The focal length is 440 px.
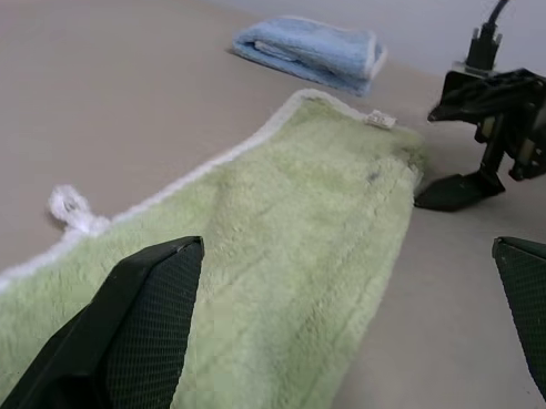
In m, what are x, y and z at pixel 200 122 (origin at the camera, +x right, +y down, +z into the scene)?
(-0.048, -0.055, 0.300)

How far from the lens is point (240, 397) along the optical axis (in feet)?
0.436

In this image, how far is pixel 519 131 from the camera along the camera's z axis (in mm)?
266

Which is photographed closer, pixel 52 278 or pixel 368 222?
pixel 52 278

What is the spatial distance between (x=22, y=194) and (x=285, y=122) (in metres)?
0.188

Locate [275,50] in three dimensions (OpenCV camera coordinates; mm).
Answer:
(3, -154, 440)

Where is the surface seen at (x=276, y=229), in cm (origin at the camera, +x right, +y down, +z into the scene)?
(0.2, 1.3, 21.1)

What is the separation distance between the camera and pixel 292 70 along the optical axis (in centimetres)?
44.5

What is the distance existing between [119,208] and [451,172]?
0.249m

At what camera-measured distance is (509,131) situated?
27.2 centimetres

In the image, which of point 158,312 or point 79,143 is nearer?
point 158,312

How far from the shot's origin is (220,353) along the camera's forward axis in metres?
0.144

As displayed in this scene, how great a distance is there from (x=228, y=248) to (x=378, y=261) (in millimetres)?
75

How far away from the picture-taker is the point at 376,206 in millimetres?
250

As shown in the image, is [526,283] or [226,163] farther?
[226,163]

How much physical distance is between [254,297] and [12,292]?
8.2cm

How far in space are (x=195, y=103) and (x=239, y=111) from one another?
3.2 cm

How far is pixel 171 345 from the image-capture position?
83 mm

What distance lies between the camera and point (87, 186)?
21.1cm

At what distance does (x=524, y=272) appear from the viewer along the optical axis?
87mm

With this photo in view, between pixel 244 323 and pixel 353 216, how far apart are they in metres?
0.103

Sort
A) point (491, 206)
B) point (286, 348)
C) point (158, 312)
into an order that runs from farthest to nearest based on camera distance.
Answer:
point (491, 206) → point (286, 348) → point (158, 312)

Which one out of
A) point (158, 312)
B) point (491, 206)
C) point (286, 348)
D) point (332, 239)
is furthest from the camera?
point (491, 206)
